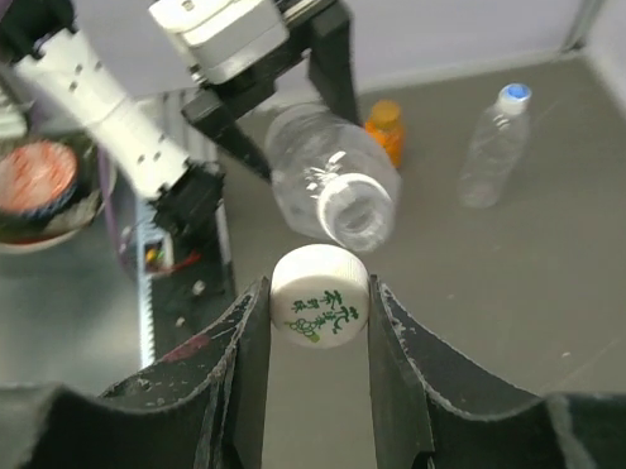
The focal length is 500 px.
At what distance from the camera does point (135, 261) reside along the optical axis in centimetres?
71.9

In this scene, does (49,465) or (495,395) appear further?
(495,395)

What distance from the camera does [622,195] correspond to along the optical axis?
0.74 metres

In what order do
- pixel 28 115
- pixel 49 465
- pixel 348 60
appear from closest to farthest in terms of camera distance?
pixel 49 465 → pixel 348 60 → pixel 28 115

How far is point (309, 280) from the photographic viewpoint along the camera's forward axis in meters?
0.13

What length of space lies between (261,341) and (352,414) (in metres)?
0.55

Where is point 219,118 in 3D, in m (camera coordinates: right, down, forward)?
(-0.051, -0.064, 0.272)

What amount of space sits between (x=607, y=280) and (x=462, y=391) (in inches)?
28.22

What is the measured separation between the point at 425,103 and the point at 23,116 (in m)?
0.68

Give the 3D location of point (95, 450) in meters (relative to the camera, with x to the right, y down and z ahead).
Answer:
(-0.015, 0.015, 0.036)

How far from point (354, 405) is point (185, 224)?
0.30 m

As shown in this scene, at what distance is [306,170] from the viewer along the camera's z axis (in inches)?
9.32

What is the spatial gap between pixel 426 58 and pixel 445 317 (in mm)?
533

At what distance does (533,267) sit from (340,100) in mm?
492

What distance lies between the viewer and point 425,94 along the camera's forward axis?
0.87 meters

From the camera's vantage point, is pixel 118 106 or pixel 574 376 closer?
pixel 118 106

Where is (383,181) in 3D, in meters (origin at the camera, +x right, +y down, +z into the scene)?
(0.033, -0.025, 0.228)

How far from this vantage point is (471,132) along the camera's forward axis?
32.19 inches

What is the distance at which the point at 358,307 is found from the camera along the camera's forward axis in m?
0.14

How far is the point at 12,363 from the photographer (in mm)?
649

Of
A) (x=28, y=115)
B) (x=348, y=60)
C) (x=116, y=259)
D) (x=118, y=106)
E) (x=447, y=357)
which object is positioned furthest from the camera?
(x=28, y=115)

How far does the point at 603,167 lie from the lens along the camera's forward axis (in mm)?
770

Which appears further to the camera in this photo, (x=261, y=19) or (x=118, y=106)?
(x=118, y=106)
